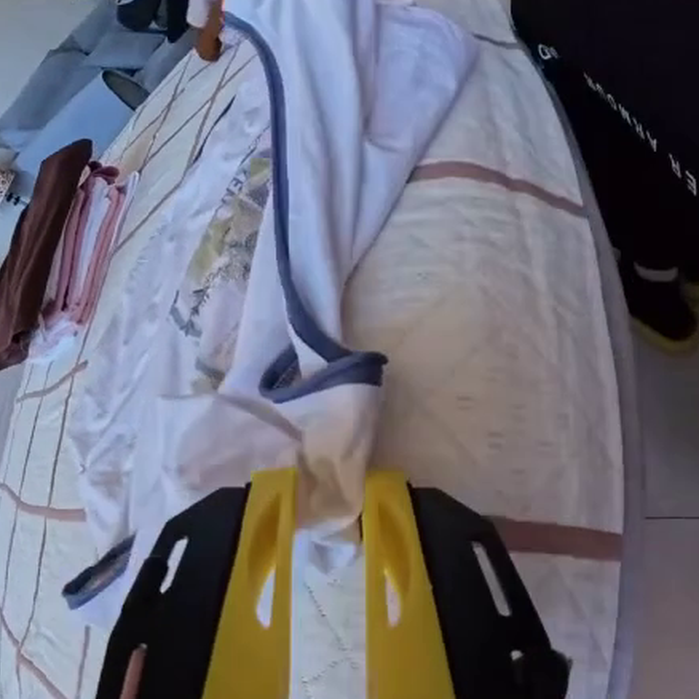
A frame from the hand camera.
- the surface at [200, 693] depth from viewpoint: 5.3 cm
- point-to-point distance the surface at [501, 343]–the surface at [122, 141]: 104.8 cm
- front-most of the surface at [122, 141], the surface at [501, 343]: the surface at [501, 343]
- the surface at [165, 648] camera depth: 6.0 cm
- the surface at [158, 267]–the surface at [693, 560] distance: 75.6 cm
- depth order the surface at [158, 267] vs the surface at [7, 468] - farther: the surface at [7, 468]
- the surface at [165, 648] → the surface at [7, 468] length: 84.7 cm
